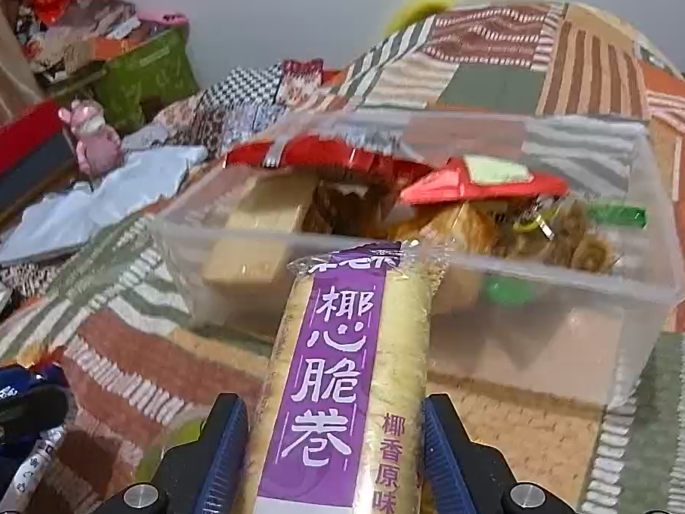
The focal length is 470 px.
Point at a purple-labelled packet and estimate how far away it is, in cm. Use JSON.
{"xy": [314, 453], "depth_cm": 10.0}
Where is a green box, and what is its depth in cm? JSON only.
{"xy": [151, 77], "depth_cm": 150.0}
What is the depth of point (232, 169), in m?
0.283
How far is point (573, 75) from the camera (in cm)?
44.8
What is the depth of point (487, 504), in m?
0.076
